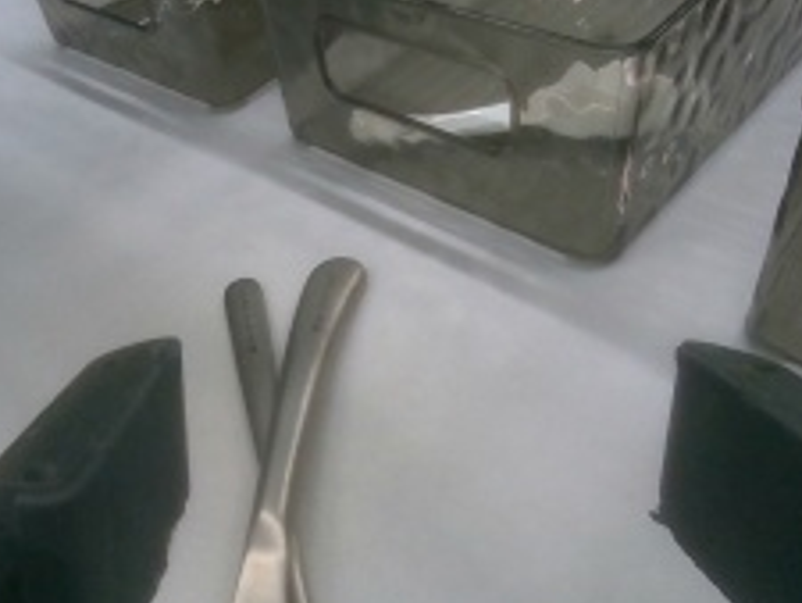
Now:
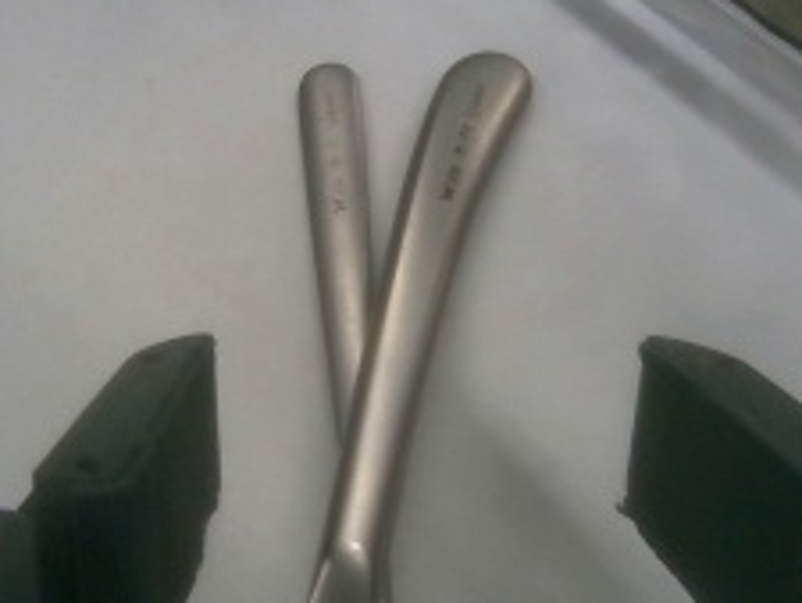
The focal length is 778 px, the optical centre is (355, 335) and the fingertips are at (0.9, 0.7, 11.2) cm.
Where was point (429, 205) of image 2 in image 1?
[306, 333]
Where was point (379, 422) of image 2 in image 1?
[288, 442]
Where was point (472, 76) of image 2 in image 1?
[328, 268]
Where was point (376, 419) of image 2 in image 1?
[284, 441]
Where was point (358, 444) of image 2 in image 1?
[272, 459]
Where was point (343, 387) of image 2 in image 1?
[262, 440]
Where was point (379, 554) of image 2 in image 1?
[290, 523]
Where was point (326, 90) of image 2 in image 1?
[240, 292]
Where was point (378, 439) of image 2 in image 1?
[288, 452]
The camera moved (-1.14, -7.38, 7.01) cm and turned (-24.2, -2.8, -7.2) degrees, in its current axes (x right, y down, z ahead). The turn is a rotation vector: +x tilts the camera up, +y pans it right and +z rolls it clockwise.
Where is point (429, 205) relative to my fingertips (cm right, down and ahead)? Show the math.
Same point in image 1: (306, 333)
Lens distortion: small
Without the rotation = (306, 333) rotated by (24.2, 2.8, 7.2) degrees = (365, -20)
Parallax in y = -20 - 205 = -225 px
Pixels from centre = -20 - 335 = -355 px
Depth = (focal length × move down - pixels from centre × move ahead) / parallax = (778 × (-7.38) - (-355) × 7.01) / (-225) = (-5741.64 - (-2488.55)) / (-225) = -3253.09 / (-225) = 14.5 cm
Right of the camera = (x - centre x) × depth / focal length = (429 - 355) × 14.5 / 778 = 1.4 cm
Down from the camera = (y - centre y) × depth / focal length = (205 - 335) × 14.5 / 778 = -2.4 cm
Offset = (right, down, depth) - fingertips = (1.4, -2.4, 14.5) - (0.9, 0.7, 11.2) = (0.5, -3.1, 3.3) cm
Would closing now pinch that exact spot? no
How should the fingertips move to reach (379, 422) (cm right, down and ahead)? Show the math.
Same point in image 1: (288, 442)
Lens distortion: small
Without the rotation = (288, 442) rotated by (24.2, 2.8, 7.2) degrees = (333, 100)
Parallax in y = 100 - 422 = -322 px
Pixels from centre = 100 - 335 = -235 px
Depth = (focal length × move down - pixels from centre × move ahead) / parallax = (778 × (-7.38) - (-235) × 7.01) / (-322) = (-5741.64 - (-1647.35)) / (-322) = -4094.29 / (-322) = 12.7 cm
Right of the camera = (x - centre x) × depth / focal length = (379 - 355) × 12.7 / 778 = 0.4 cm
Down from the camera = (y - centre y) × depth / focal length = (422 - 335) × 12.7 / 778 = 1.4 cm
Offset = (right, down, depth) - fingertips = (0.4, 1.4, 12.7) - (0.9, 0.7, 11.2) = (-0.5, 0.7, 1.5) cm
Would closing now pinch that exact spot? maybe
